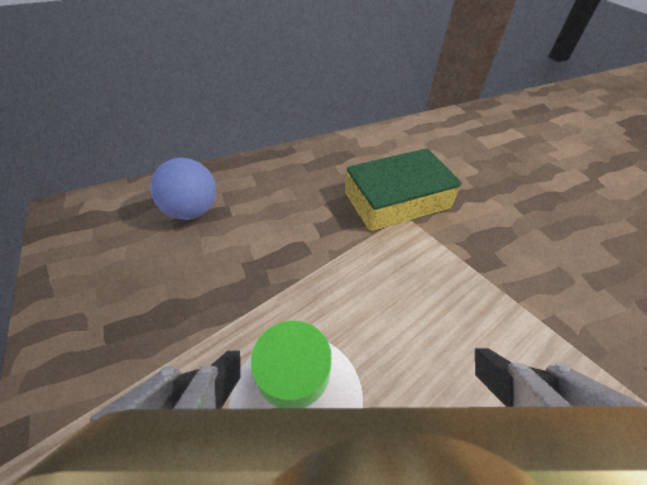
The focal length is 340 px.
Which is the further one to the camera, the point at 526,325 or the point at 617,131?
the point at 617,131

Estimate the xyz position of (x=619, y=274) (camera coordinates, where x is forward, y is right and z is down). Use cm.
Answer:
(35.7, 30.7, 3.3)

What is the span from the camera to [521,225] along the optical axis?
0.400m

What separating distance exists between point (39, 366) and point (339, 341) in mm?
249

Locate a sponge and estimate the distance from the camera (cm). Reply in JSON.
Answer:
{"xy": [401, 188], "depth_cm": 37.6}

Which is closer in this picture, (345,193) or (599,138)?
(345,193)

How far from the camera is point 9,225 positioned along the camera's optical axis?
4.691ft

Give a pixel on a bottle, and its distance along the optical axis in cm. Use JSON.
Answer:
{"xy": [296, 371], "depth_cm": 12.4}

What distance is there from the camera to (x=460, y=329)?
313 mm

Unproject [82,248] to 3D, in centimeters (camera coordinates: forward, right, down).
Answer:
(36.4, -25.5, 0.6)

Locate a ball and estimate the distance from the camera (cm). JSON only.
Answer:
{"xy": [183, 188], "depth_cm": 34.7}

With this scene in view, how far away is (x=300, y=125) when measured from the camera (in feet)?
6.450

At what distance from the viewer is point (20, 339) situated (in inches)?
11.76

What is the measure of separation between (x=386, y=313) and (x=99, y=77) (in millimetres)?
2761

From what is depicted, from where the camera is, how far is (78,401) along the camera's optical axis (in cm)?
26.8

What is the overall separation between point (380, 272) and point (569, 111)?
1.577ft

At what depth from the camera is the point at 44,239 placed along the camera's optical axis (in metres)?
0.371

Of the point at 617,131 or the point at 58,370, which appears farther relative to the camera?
the point at 617,131

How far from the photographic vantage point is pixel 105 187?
427 mm

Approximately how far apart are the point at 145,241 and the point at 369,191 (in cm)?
24.8
